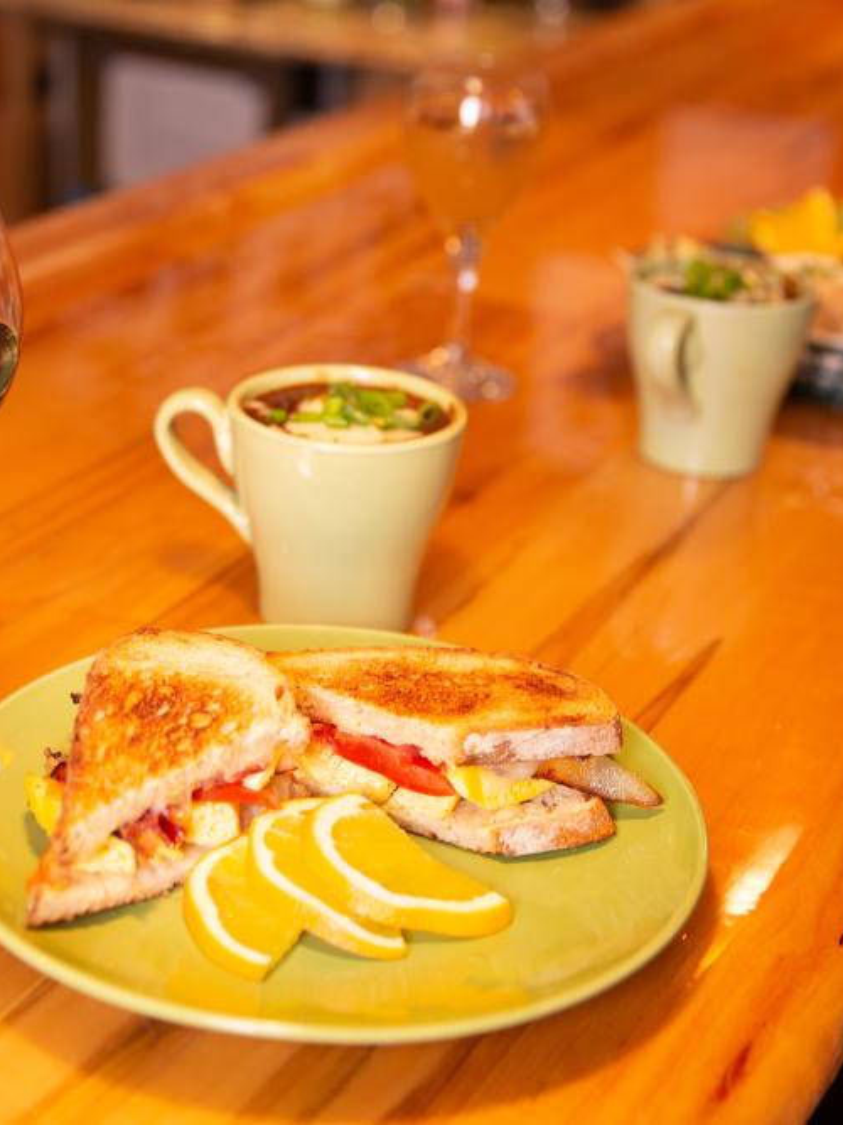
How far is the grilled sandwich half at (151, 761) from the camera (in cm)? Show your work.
Edges: (151, 632), (151, 899)
Physical size: about 11.6 cm
Apparent size = 899 - 632 = 267 px
Focal length: about 1770 px
Depth = focal length * physical size / apparent size = 1770 * 11.6 / 267 = 76.9 cm
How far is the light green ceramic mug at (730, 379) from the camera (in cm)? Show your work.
Edges: (719, 301), (719, 479)
Physical size: about 12.9 cm
Apparent size = 479 - 301 = 178 px
Depth = focal length * physical size / apparent size = 1770 * 12.9 / 178 = 128.3 cm
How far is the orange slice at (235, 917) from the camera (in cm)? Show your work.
Edges: (200, 860), (270, 973)
Physical size: about 5.4 cm
Apparent size = sqrt((270 - 200)^2 + (973 - 860)^2) = 133 px
Depth = focal length * physical size / apparent size = 1770 * 5.4 / 133 = 71.9 cm
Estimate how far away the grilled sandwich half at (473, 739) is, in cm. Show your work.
Edges: (275, 656), (661, 803)
Physical size: about 19.2 cm
Apparent size = sqrt((661 - 275)^2 + (803 - 656)^2) = 413 px
Depth = focal length * physical size / apparent size = 1770 * 19.2 / 413 = 82.3 cm
